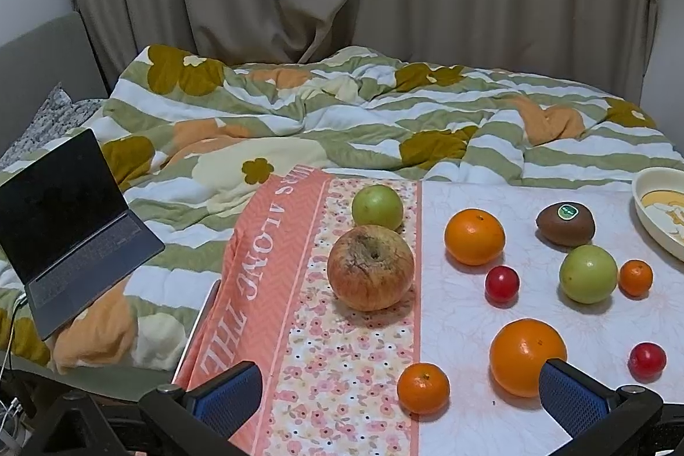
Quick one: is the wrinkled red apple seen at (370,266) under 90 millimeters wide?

yes

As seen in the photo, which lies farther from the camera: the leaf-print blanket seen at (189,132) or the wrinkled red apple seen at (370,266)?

the leaf-print blanket

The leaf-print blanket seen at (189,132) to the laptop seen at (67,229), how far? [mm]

372 millimeters

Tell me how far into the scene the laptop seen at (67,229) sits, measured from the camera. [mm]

691 millimeters

